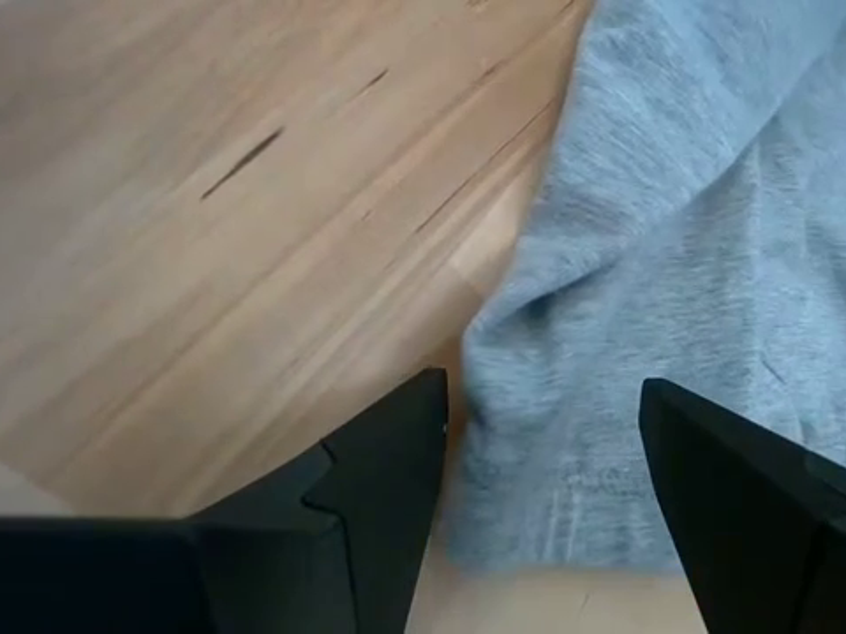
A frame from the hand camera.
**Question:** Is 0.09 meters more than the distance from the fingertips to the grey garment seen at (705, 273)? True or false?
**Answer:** true

